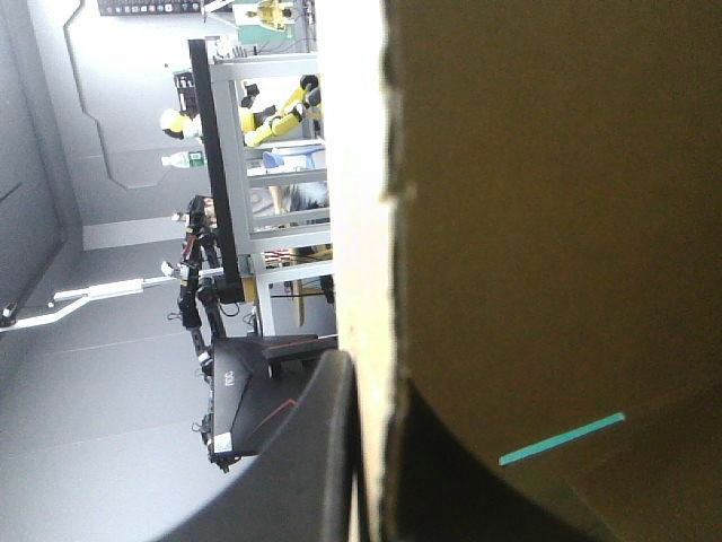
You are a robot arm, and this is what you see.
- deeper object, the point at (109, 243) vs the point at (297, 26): point at (109, 243)
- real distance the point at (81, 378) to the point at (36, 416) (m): 0.4
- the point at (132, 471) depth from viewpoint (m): 3.2
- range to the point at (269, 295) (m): 2.2
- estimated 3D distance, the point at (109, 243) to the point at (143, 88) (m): 1.7
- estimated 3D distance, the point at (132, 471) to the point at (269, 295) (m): 1.7
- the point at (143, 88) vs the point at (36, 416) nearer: point at (36, 416)
